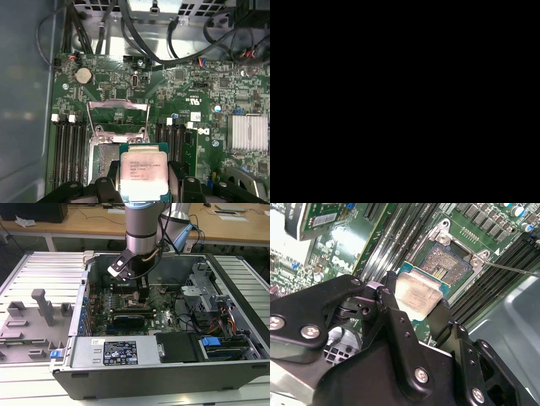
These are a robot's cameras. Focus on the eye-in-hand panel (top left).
How wide is the coin battery @ (83, 75) from the gripper's point of view?
2.2 cm

Let me know the depth of the finned heat sink @ (249, 133).
20.3 cm

Distance of the coin battery @ (83, 75) relative to the finned heat sink @ (249, 133)?
21.7 cm

